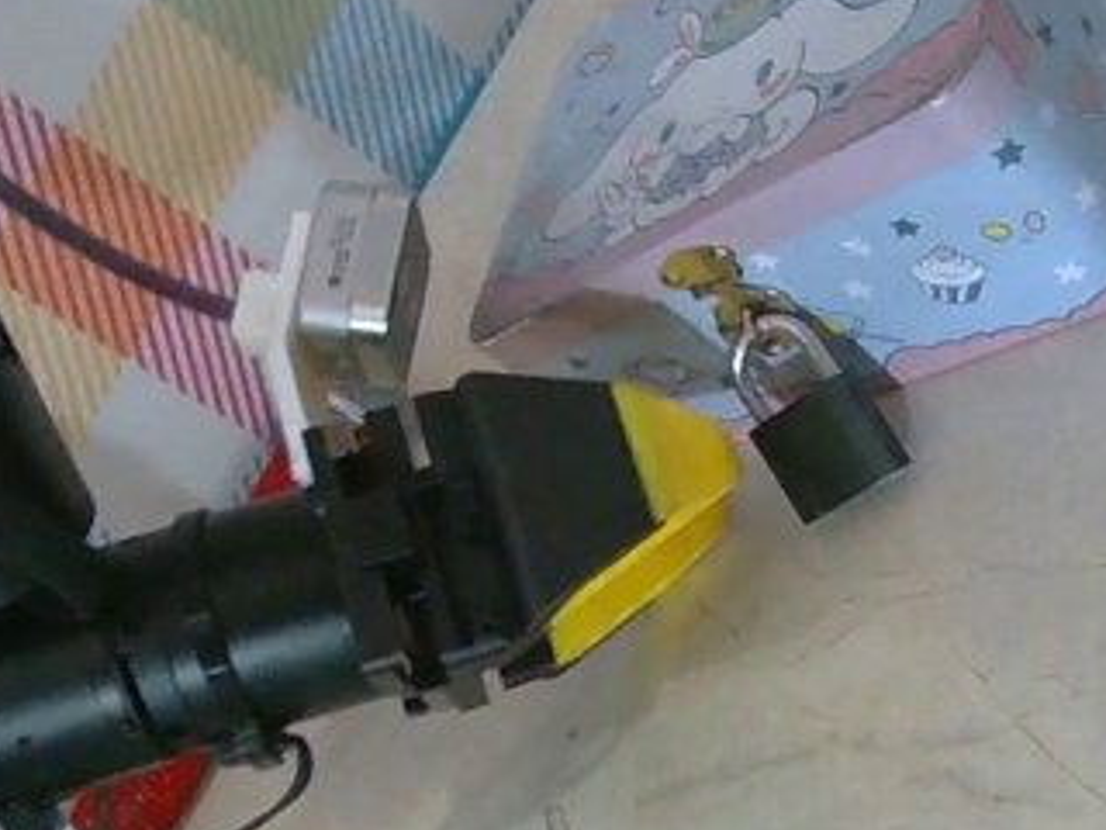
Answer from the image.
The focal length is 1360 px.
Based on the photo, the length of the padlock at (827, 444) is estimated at 4.9 cm.
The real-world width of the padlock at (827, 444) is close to 2.7 cm.
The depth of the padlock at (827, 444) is 32.3 cm.
